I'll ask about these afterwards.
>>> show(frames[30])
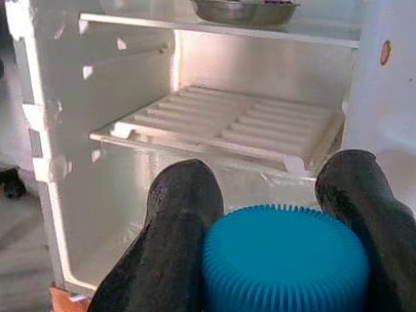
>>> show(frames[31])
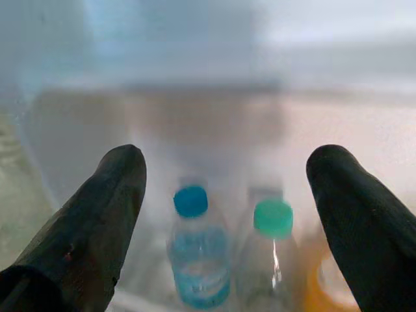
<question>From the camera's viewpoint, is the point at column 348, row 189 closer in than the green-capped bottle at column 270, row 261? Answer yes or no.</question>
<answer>Yes.</answer>
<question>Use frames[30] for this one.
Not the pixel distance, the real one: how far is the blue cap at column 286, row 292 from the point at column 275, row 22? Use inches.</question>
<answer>Approx. 20.6 inches.</answer>
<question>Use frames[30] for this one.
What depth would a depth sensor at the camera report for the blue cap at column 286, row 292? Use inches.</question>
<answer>Approx. 2.4 inches.</answer>
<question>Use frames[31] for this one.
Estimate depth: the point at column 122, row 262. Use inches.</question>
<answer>Approx. 3.0 inches.</answer>
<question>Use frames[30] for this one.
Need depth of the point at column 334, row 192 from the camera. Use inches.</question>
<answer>Approx. 3.5 inches.</answer>
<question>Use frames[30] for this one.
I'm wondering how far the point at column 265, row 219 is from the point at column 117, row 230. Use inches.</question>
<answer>Approx. 27.2 inches.</answer>
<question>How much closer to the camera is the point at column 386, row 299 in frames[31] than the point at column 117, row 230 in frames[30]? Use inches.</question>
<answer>26.6 inches.</answer>
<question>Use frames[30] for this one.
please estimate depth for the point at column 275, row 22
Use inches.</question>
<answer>Approx. 21.3 inches.</answer>
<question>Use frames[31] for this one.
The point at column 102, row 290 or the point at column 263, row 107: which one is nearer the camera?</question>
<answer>The point at column 102, row 290.</answer>
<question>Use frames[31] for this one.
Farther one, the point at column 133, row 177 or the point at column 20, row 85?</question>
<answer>The point at column 20, row 85.</answer>
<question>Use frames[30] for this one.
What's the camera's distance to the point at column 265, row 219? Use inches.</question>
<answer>Approx. 3.0 inches.</answer>
